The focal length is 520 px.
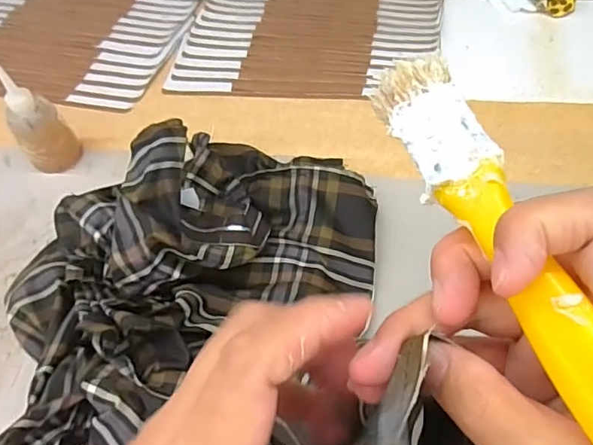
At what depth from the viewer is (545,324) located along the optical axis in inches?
5.35

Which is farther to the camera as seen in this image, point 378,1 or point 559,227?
point 378,1

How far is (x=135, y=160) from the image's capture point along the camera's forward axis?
1.812 feet

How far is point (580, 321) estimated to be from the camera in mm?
129

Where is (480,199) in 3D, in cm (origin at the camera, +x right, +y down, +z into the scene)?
(5.7, -0.7, 15.4)

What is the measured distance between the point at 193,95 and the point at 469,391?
76.6 centimetres

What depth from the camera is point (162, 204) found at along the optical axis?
540 mm

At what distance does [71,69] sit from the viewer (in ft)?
2.863

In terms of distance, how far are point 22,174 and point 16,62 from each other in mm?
245

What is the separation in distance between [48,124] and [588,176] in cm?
70.9

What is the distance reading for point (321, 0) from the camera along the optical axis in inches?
36.69

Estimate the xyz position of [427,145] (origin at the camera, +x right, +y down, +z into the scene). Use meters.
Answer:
(0.044, -0.026, 0.168)

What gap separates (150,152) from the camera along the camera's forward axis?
0.547m

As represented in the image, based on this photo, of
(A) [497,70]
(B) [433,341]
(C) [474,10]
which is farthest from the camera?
(C) [474,10]

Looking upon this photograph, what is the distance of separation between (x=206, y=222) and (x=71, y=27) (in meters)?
0.568

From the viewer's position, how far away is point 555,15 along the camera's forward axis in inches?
32.85

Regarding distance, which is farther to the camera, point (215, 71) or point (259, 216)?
point (215, 71)

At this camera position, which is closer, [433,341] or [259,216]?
[433,341]

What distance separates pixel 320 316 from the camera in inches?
5.94

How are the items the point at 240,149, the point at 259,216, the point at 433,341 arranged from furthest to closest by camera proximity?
the point at 240,149 > the point at 259,216 > the point at 433,341

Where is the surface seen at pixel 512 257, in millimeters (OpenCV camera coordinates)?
(57, 9, 130)

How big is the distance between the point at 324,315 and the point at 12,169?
2.423 ft

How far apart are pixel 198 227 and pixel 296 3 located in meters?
0.544
